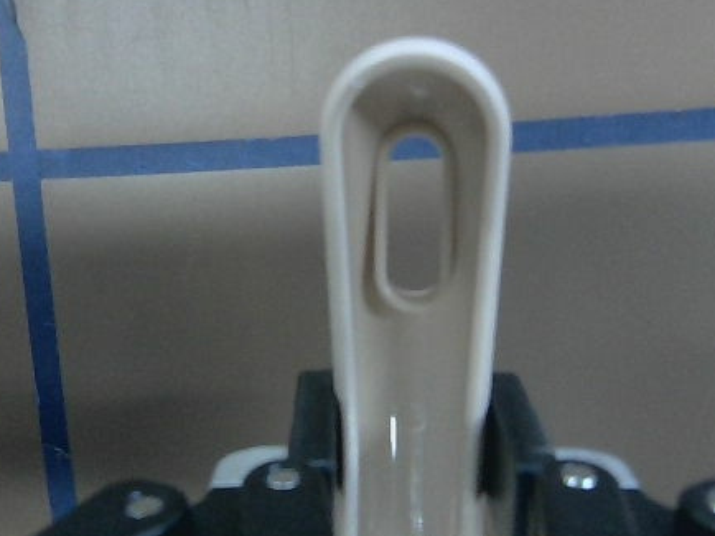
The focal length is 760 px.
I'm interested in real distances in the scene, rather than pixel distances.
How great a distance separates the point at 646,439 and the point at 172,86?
7.50 inches

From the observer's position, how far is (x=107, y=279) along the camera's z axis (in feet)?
0.841

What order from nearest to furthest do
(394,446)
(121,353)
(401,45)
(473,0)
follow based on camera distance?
(401,45)
(394,446)
(473,0)
(121,353)

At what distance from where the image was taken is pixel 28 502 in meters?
0.267

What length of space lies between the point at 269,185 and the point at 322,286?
0.037 metres

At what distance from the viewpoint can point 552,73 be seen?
238 millimetres

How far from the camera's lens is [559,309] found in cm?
24.3

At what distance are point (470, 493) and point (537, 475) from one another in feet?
0.131

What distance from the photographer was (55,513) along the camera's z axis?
26.7cm

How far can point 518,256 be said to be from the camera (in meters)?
0.245

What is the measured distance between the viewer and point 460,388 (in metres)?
0.152

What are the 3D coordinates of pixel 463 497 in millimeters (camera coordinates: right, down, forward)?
(21, 45, 152)

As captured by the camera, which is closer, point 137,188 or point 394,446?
point 394,446

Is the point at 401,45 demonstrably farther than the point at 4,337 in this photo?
No

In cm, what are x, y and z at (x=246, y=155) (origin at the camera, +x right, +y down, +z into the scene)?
(-3.7, -3.7, 24.9)

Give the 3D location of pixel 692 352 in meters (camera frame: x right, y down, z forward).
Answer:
(0.105, 0.026, 0.241)

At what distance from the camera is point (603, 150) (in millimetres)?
240

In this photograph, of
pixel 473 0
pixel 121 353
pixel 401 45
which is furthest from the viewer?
pixel 121 353

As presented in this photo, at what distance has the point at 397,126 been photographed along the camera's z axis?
0.494 feet

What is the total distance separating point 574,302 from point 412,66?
0.134 m

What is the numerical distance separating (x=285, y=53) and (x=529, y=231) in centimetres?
9.7

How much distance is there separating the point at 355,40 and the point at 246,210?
6.5cm

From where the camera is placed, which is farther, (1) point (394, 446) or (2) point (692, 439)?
(2) point (692, 439)
